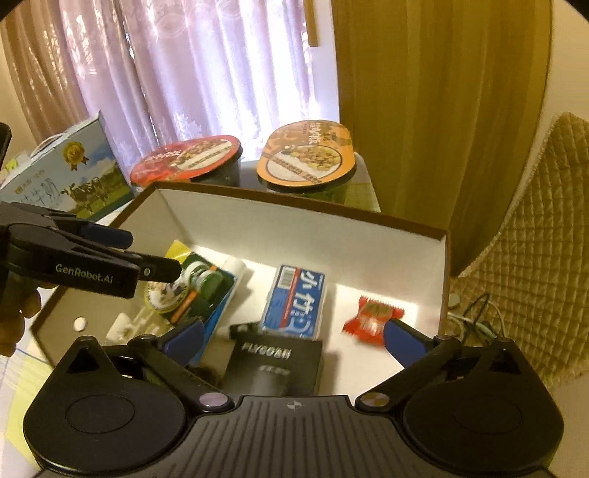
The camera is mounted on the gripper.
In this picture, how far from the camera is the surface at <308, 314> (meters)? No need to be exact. The surface at <308, 314> sits about 0.25 m away.
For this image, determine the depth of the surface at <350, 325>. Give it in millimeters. The surface at <350, 325> sits about 241 mm away.
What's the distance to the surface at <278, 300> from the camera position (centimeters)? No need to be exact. Roughly 26 cm.
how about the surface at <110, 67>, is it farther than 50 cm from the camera yes
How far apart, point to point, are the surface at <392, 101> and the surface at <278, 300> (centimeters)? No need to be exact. It comes to 40 cm.
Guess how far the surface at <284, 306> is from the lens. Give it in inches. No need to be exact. Maybe 10 in.
